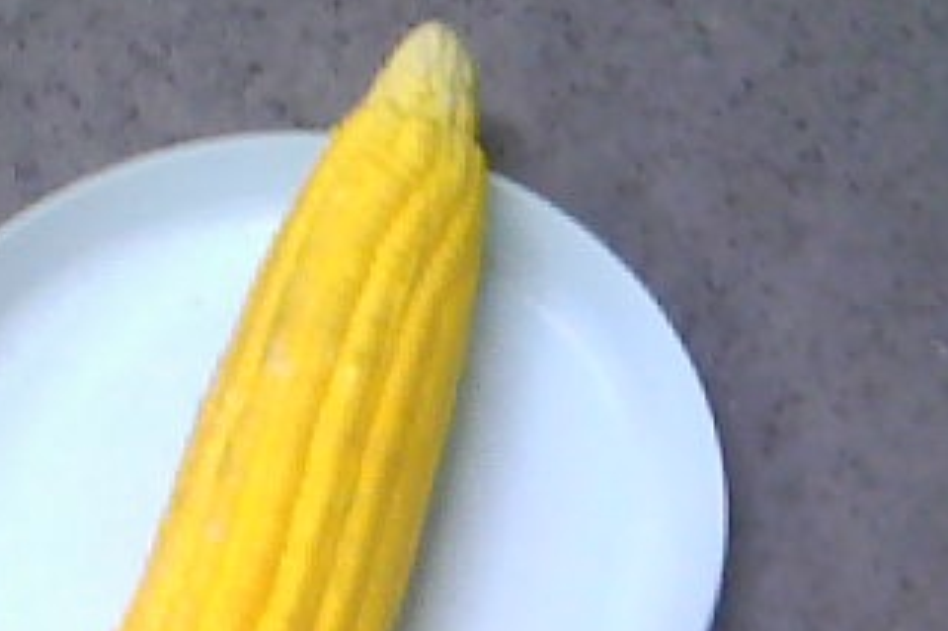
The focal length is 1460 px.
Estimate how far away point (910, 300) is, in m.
0.338
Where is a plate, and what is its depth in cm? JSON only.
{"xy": [22, 416], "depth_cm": 33.3}
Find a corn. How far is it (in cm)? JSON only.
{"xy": [259, 623], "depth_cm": 26.5}
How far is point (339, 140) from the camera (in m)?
0.310
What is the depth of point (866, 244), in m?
0.345
